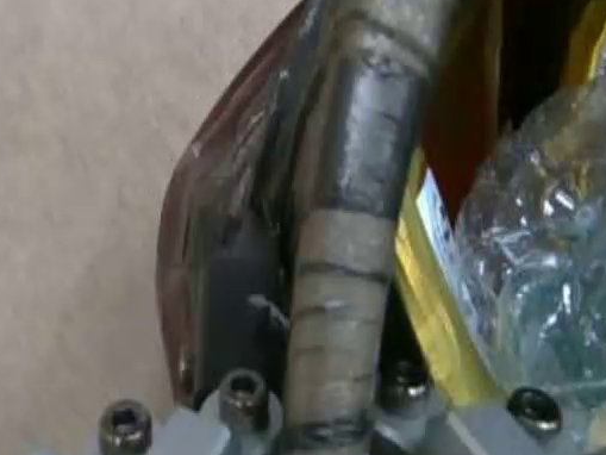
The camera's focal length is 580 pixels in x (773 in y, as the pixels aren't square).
From the lens, pixel [7, 124] is about 0.369 m away.
Taking depth into account, pixel [7, 124] and pixel [181, 4] are 0.141 m apart.
The estimated depth of pixel [145, 284] from the camera is 0.359 m.
The distance from the camera to pixel [50, 178] is 0.364 m.
From the look of it, pixel [144, 207] is 0.371 m from the camera.
Between pixel [91, 369] and pixel [181, 4], the one that lies farther from the camera is pixel [181, 4].
Pixel [113, 141] has a depth from the camera of 0.380 m.
